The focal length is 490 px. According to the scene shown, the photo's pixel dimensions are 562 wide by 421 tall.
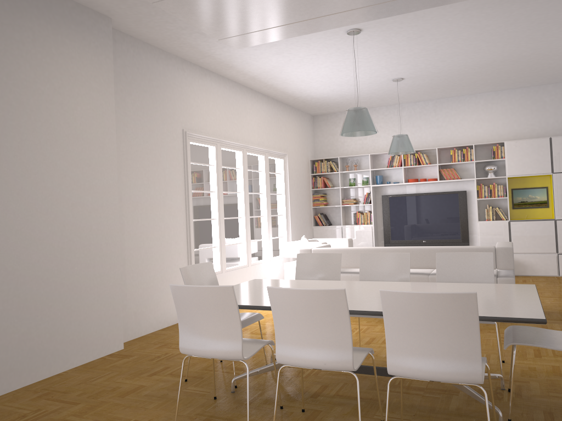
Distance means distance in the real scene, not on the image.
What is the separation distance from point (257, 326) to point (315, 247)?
4.69ft

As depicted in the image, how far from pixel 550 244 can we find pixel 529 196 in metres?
0.97

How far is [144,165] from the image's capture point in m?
5.79

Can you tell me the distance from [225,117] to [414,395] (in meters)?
5.19

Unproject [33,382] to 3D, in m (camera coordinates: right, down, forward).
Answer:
(-2.10, 1.55, 4.12)

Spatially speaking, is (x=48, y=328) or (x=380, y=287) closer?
(x=380, y=287)

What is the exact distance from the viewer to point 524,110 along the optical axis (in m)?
9.17

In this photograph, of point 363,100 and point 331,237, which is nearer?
point 363,100

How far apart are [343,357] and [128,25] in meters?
4.40

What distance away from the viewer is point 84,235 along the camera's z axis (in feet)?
15.4

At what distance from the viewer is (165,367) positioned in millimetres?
4390

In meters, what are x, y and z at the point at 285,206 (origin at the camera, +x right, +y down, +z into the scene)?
(0.09, 0.12, 9.39)

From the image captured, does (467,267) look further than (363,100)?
No

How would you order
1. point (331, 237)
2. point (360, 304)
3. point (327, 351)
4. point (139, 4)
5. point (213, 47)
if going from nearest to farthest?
point (327, 351), point (360, 304), point (139, 4), point (213, 47), point (331, 237)

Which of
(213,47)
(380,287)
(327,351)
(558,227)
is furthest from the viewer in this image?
(558,227)

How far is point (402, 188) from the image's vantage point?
10058 mm

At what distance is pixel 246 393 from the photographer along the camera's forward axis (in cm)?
366

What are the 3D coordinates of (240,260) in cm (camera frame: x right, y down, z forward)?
(-66, 96, 780)

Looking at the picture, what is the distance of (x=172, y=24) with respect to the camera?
17.8 feet

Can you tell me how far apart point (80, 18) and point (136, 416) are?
3.72 meters

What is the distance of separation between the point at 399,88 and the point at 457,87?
1.12 metres

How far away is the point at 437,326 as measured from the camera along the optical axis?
8.02 feet

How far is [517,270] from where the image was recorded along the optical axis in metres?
8.87
